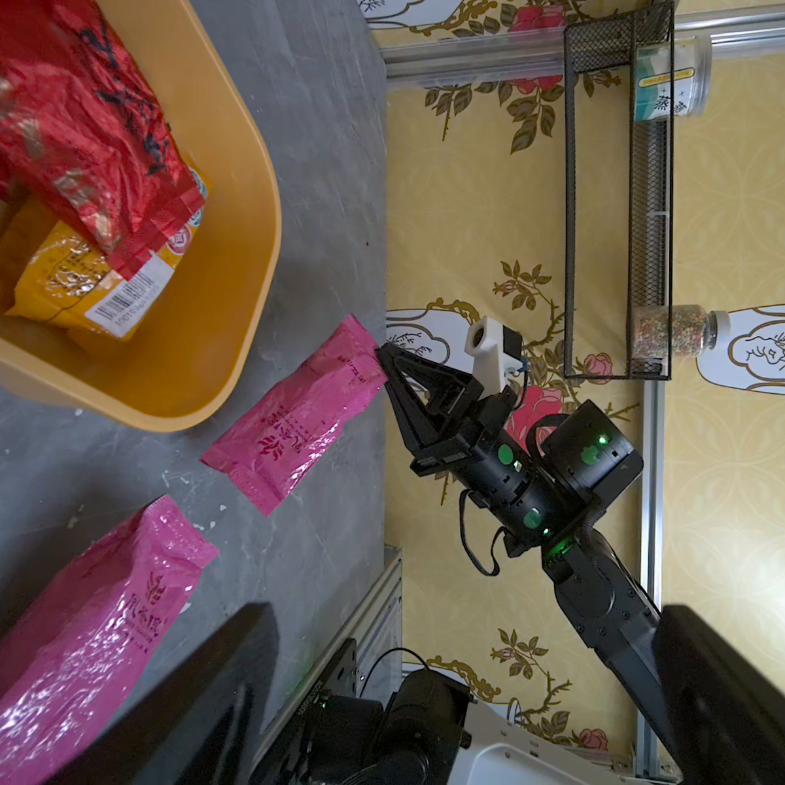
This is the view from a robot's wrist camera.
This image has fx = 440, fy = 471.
Prompt: If the wrist camera were rolled a half turn about its viewing axis before the shot, which side of the orange-yellow sachet seen at 59,278 would the pink sachet seen at 296,414 appear on, left or right?
Response: Left.

Prompt: Viewing this photo on a small screen that starts at the top and scrolls down, which of the orange-yellow sachet seen at 59,278 or the pink sachet seen at 296,414 comes into view last?
Response: The pink sachet.

Prompt: After a vertical cut through the gripper's center, which piece, left or right, should I keep to get rid of the white label seen at 129,299?
Response: Right.

Prompt: Would a leftward swipe starting at the pink sachet seen at 296,414, as seen by the camera, head toward the orange-yellow sachet seen at 59,278?
Response: Yes.

